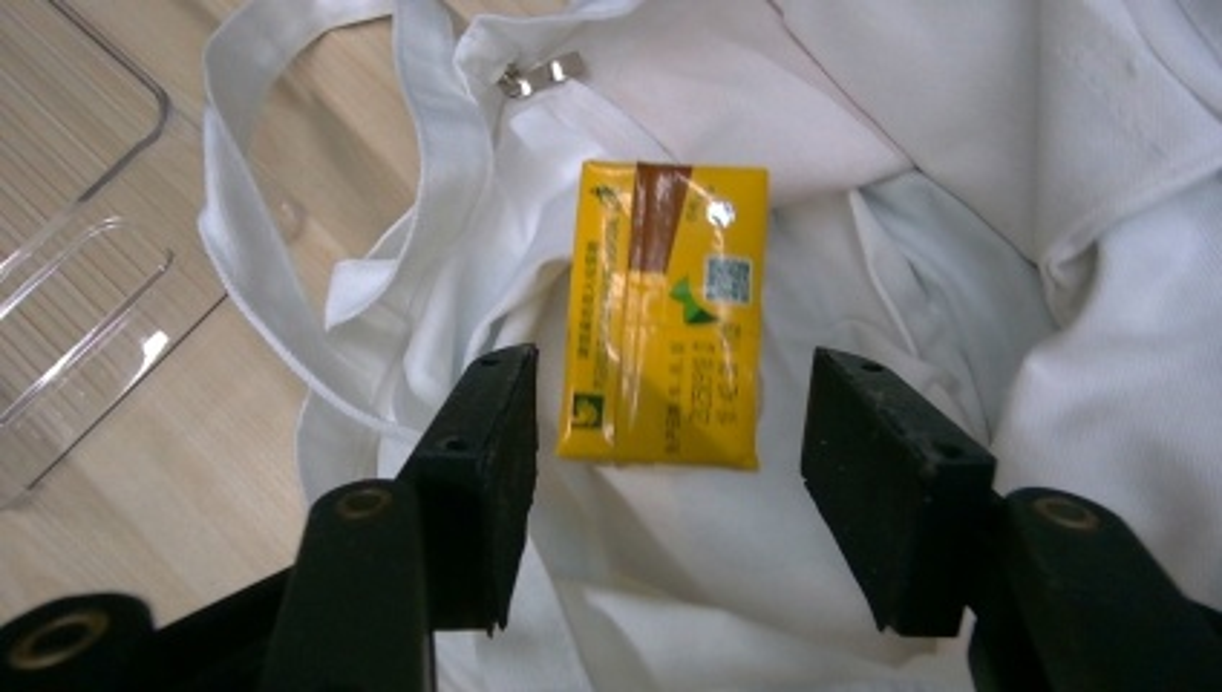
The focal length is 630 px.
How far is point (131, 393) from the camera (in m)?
0.23
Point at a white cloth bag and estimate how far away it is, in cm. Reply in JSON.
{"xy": [987, 139], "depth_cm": 18.8}
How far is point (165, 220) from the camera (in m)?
0.24
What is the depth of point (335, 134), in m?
0.25
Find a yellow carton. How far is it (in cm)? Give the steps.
Position in the image: (672, 220)
Edges: (657, 462), (670, 165)
Size in pixels = √((670 - 657)² + (462 - 165)²) = 297 px
Actual size ≈ 6.1 cm
Distance from the camera = focal length × actual size / size in pixels = 630 × 6.1 / 297 = 12.9 cm
